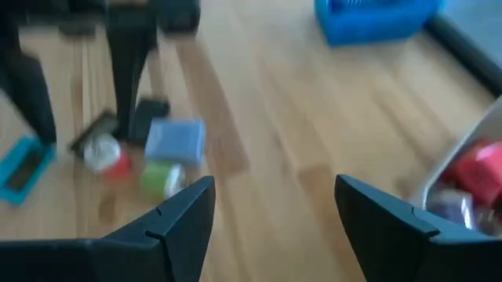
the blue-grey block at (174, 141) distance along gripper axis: 6 in
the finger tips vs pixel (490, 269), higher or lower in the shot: higher
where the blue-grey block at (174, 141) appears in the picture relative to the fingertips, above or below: above
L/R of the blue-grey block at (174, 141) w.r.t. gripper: left
